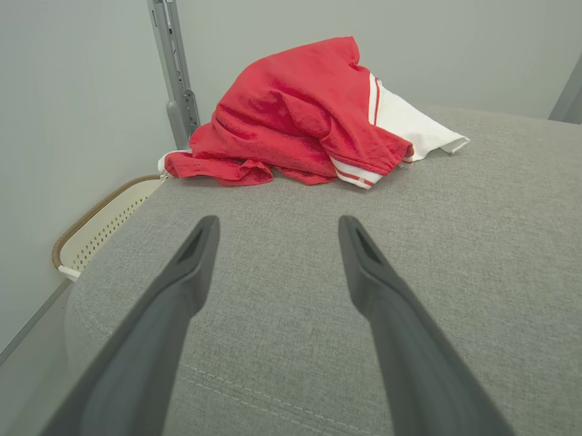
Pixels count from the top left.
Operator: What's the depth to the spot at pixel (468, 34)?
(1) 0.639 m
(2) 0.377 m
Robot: 1
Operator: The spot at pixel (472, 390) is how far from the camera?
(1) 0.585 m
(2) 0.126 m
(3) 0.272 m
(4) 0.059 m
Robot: 4
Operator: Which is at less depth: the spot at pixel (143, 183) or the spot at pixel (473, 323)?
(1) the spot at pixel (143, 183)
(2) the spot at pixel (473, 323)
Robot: 2
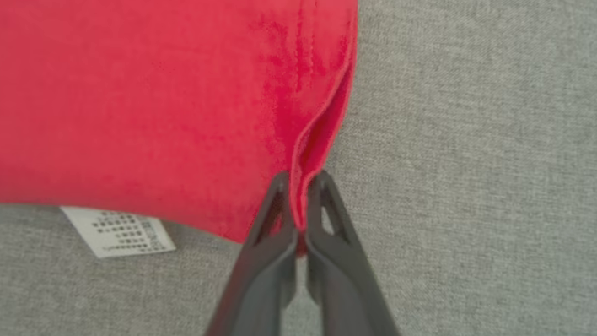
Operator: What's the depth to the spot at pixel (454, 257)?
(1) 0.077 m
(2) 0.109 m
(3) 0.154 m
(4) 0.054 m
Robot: 3
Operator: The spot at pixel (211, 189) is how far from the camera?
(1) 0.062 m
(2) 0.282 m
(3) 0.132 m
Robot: 3
